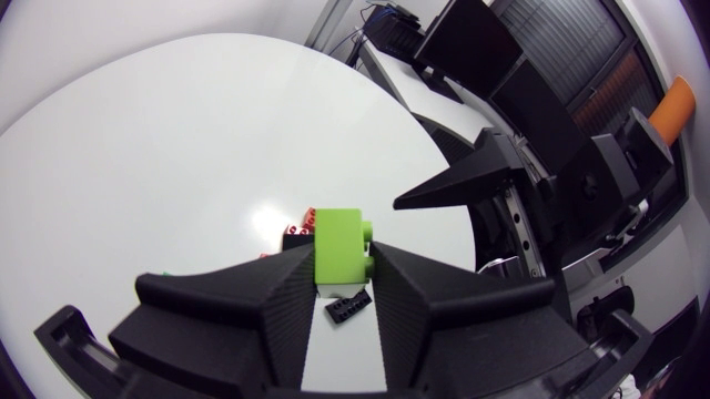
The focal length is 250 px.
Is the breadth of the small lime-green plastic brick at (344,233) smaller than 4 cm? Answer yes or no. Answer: Yes.
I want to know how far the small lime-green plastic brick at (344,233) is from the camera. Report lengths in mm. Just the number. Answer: 110
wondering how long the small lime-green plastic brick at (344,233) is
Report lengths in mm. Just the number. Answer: 34
